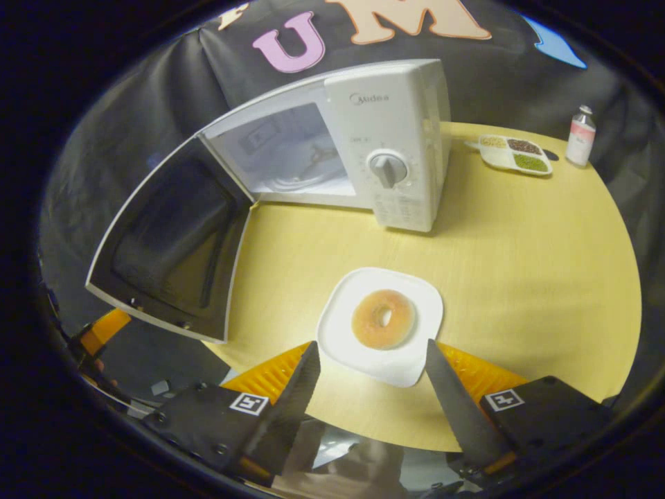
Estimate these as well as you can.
Going by depth from the camera, is the microwave oven at column 384, row 138 the nearer one relative to the divided dish at column 516, row 156? Return a boolean.
True
How far away does the white square plate at column 350, row 333 sit from the point where this was shot? No need to be exact.
Around 26 centimetres.
Camera distance of the doughnut at column 382, row 319? No need to be exact.
Around 25 centimetres.
closer to camera: point column 454, row 186 or point column 258, row 190?
Point column 454, row 186 is nearer.
